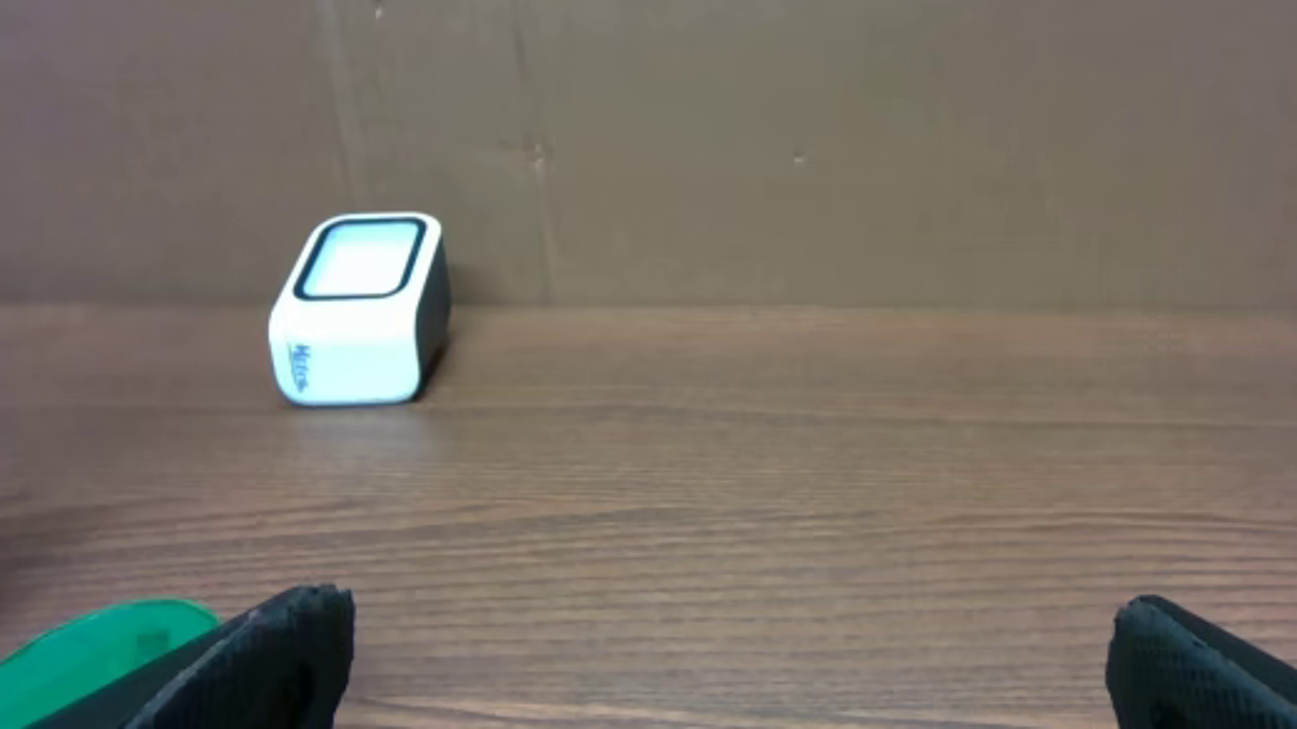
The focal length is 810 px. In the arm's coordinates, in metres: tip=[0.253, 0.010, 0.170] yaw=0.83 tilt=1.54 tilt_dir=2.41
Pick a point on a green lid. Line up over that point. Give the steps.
Green lid: pixel (118, 638)
Going straight down, the gripper lands: below the picture
Offset right in the picture ≈ -0.176 m
Offset up in the picture ≈ 0.094 m
Picture right, in the arm's axes = (cos(yaw), sin(yaw)) = (cos(0.83), sin(0.83)) = (0.675, 0.738)
Picture up, in the arm's axes = (-sin(yaw), cos(yaw)) = (-0.738, 0.675)
Move = offset right × picture right + offset up × picture up = -0.176 × (0.675, 0.738) + 0.094 × (-0.738, 0.675) = (-0.188, -0.066) m
Goal = tip + move = (0.253, 0.010) + (-0.188, -0.066) = (0.065, -0.056) m
Distance to move = √((-0.188)² + (-0.066)²) = 0.199 m
Lined up before moving (within 0.02 m)? 0.199 ≥ 0.02, so no
